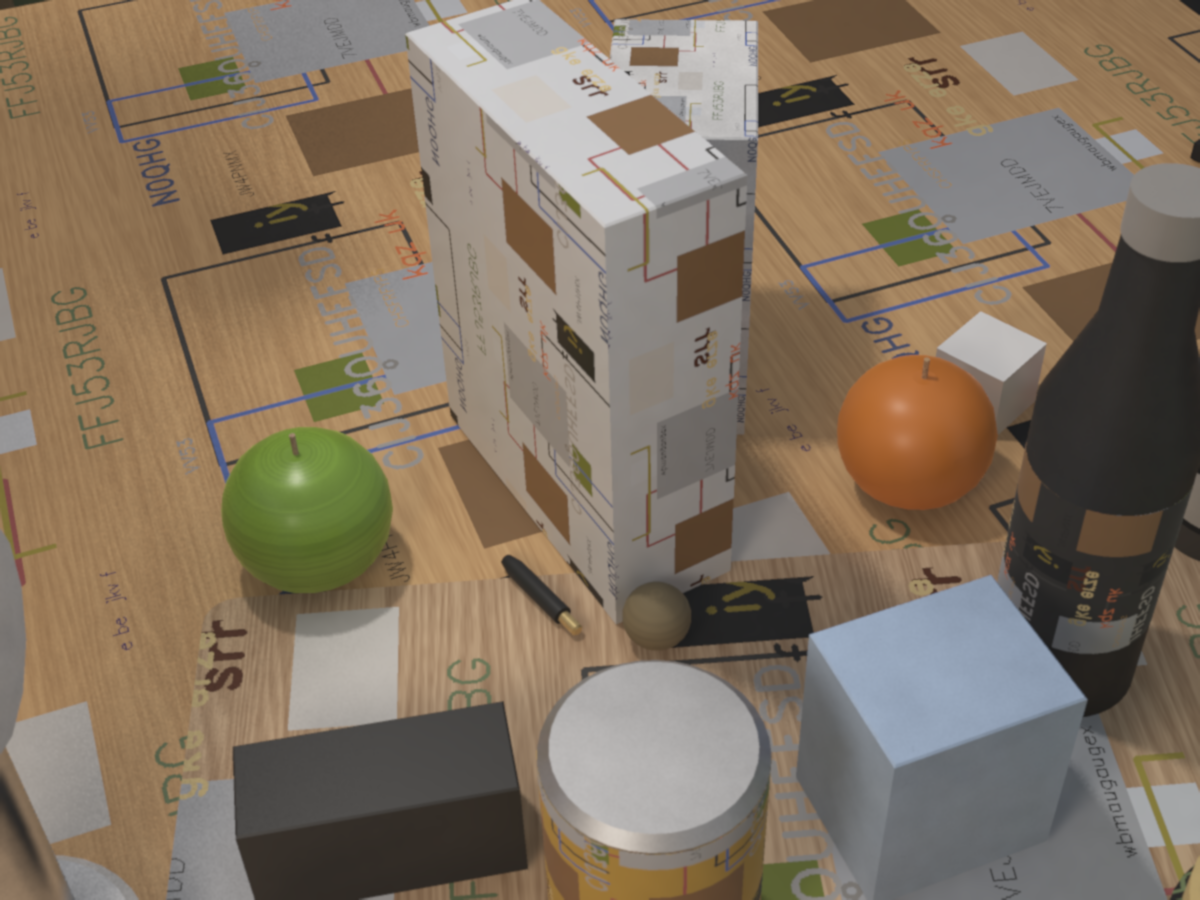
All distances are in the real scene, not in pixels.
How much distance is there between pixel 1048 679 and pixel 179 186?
596 millimetres

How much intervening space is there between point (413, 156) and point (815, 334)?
0.28m

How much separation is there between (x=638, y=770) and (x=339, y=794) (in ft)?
0.41

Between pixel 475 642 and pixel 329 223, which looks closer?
pixel 475 642

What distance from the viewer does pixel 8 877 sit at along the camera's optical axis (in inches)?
19.20

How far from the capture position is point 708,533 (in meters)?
0.69

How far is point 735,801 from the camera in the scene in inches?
19.63

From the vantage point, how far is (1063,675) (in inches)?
22.06

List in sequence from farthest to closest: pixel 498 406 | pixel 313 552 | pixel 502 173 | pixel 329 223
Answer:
pixel 329 223, pixel 498 406, pixel 313 552, pixel 502 173

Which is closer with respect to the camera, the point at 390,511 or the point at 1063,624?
the point at 1063,624

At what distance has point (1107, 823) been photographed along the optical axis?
61.8cm

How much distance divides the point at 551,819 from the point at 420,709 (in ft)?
0.54

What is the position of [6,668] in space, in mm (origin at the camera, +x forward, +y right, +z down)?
(452, -163, 60)

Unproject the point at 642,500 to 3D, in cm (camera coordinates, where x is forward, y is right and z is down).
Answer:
(65.3, 1.7, 2.0)

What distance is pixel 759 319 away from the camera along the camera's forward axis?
84.2cm

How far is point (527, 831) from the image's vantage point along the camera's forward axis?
0.62 metres

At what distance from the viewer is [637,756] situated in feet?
1.68
